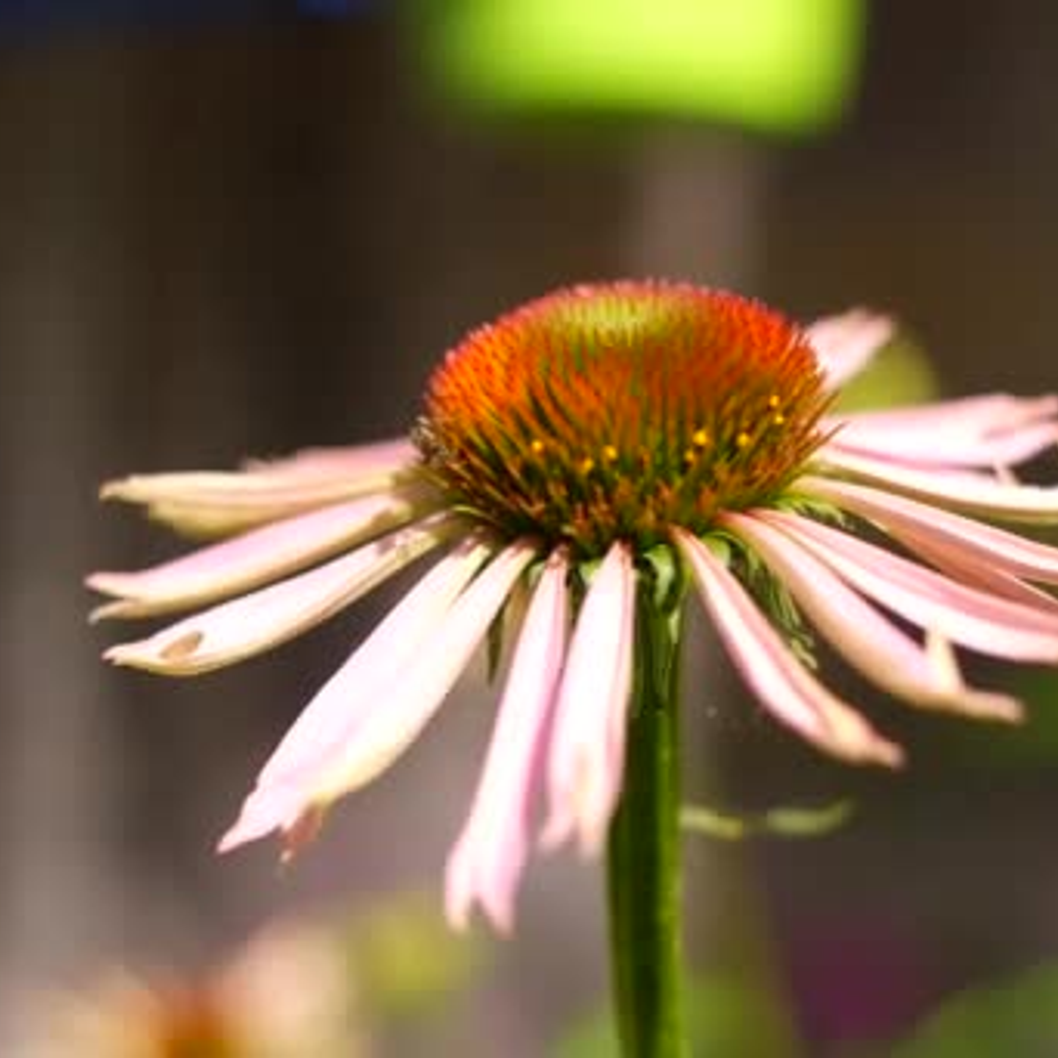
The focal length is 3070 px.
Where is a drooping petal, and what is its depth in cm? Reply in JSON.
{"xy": [991, 542], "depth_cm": 23.0}
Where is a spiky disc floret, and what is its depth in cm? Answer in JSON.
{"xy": [623, 412], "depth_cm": 26.2}
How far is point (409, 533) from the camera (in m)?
0.254
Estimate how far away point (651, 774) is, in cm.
22.4
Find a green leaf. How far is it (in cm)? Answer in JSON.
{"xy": [765, 821], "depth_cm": 23.7}
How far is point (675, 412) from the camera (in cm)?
25.7
